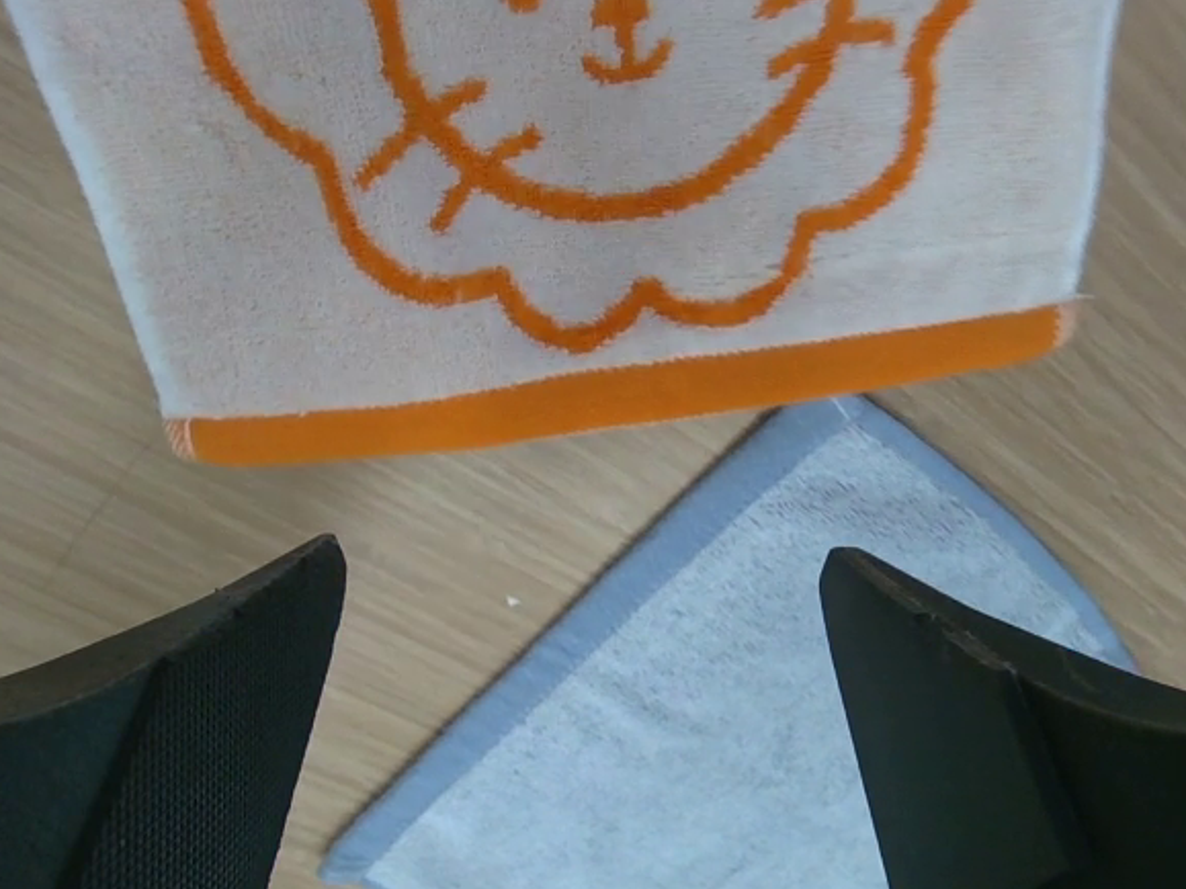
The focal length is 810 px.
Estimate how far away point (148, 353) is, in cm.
19.3
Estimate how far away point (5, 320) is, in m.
0.190
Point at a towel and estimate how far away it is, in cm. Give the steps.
Position in the image: (425, 207)
Endpoints: (95, 213), (1090, 213)
Span in pixels = 1090 − 95 = 995 px
Physical span ≈ 23.6 cm
Distance = focal length × physical span / span in pixels = 810 × 23.6 / 995 = 19.2 cm
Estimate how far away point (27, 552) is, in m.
0.216
